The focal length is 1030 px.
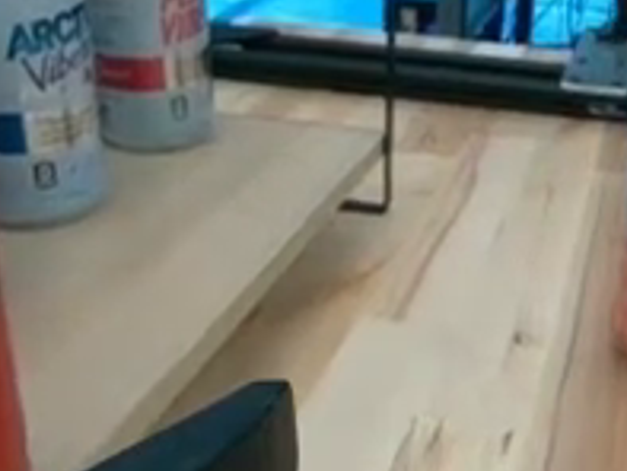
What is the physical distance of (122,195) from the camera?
1.599 ft

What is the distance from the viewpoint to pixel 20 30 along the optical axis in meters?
0.420

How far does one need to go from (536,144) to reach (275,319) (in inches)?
11.39

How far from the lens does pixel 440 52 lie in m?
0.839

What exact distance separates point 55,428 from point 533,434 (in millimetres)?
170

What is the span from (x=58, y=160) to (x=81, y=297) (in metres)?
0.075

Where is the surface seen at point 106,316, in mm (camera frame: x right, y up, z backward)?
(-71, -29, -387)

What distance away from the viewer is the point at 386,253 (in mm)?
534

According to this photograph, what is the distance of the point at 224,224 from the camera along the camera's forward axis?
18.00 inches

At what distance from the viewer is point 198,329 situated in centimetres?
37.7

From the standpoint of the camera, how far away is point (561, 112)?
748 mm

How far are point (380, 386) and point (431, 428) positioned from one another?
0.035m

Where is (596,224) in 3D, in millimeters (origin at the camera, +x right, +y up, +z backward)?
(160, 6, -565)

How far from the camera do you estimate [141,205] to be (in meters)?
0.476

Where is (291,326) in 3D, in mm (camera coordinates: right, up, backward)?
(-8, -41, -471)

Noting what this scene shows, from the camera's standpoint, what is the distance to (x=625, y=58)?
30.57 inches
